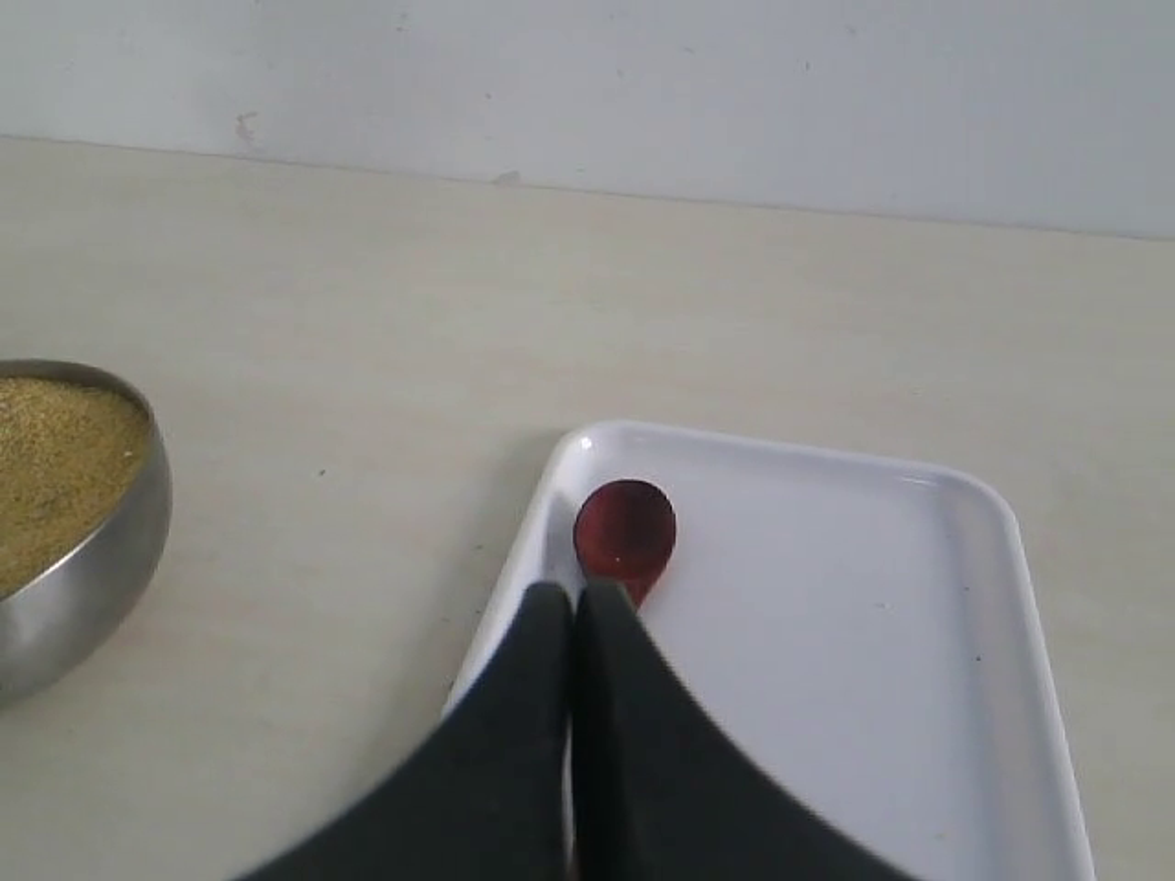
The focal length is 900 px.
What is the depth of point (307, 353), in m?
0.503
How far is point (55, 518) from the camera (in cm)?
31.4
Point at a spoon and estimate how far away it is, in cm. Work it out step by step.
Location: (625, 531)
Endpoints: (582, 508), (669, 560)
Size in the image = √((669 − 582)² + (560 − 508)²) = 101 px
Physical size ≈ 4.2 cm
Depth = focal length × physical size ÷ size in the image = 900 × 4.2 ÷ 101 = 37.4 cm
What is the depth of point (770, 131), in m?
0.622
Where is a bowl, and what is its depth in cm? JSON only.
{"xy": [92, 569], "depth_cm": 28.2}
